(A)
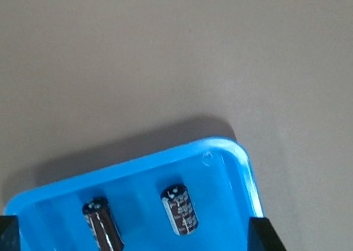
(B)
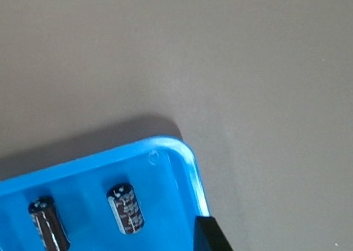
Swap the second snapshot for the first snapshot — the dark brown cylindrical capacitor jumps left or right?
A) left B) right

B

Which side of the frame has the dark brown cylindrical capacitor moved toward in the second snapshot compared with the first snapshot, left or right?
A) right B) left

B

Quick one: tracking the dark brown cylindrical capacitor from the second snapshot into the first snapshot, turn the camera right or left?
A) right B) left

A

